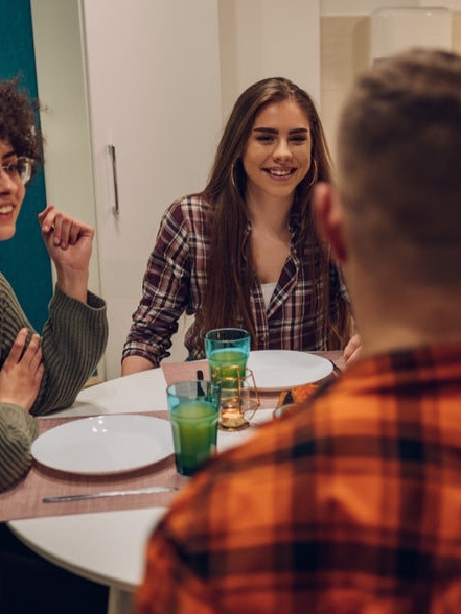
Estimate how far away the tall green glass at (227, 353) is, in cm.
172.2
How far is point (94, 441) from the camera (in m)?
1.529
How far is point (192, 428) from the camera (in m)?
1.414
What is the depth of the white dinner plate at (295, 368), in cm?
189.9
